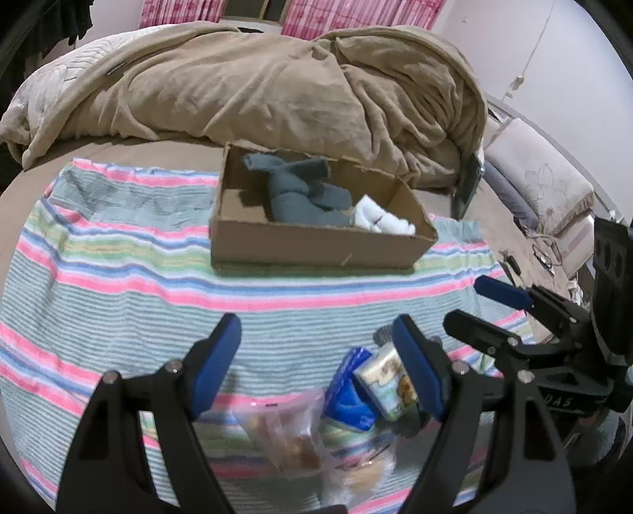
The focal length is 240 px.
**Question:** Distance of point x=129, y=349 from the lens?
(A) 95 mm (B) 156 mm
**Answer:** (B)

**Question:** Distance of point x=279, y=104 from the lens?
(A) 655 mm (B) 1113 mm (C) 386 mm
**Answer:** (C)

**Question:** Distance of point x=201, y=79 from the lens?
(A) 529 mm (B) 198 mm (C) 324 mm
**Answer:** (C)

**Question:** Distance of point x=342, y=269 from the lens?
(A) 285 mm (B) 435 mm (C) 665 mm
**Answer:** (A)

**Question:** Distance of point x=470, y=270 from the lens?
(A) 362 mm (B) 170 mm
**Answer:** (A)

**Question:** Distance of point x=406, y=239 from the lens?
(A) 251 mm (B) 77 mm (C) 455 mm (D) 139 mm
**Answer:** (A)

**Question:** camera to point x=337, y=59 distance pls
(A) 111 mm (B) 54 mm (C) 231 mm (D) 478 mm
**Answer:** (D)

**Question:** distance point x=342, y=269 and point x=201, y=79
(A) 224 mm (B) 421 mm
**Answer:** (B)

